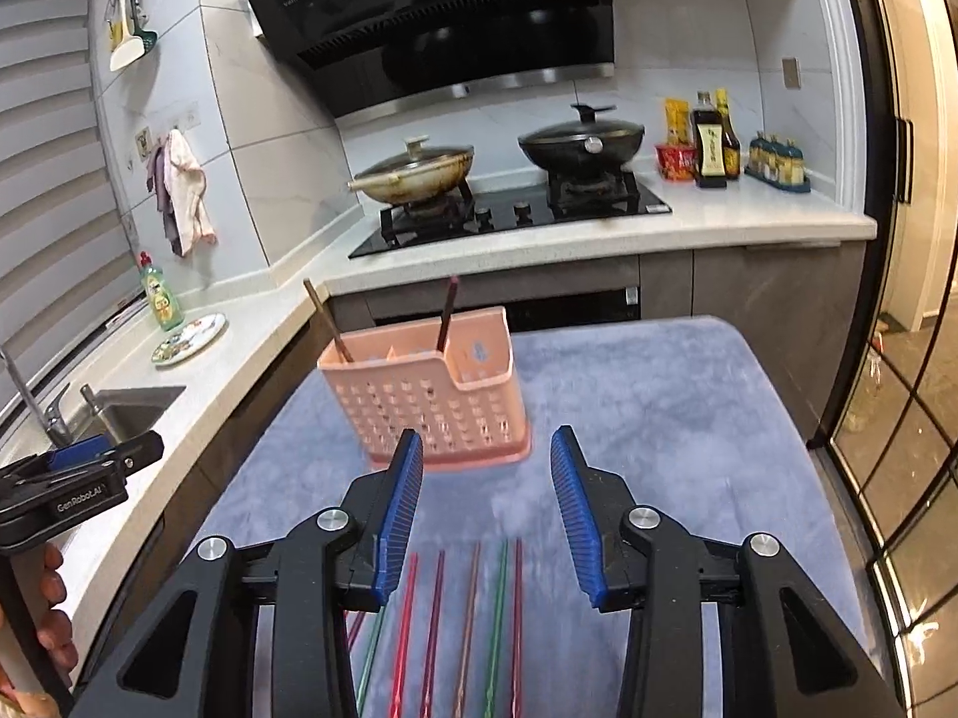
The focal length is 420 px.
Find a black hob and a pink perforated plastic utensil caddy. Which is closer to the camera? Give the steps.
Black hob: at (462, 211), depth ≈ 105.8 cm
Pink perforated plastic utensil caddy: at (458, 398), depth ≈ 37.6 cm
Compare the depths: 37.6 < 105.8
Closer to the camera: pink perforated plastic utensil caddy
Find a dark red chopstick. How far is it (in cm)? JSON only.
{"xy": [436, 596], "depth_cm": 29.6}
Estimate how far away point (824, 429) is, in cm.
99.0
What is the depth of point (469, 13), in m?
0.832
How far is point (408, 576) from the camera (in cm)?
31.9
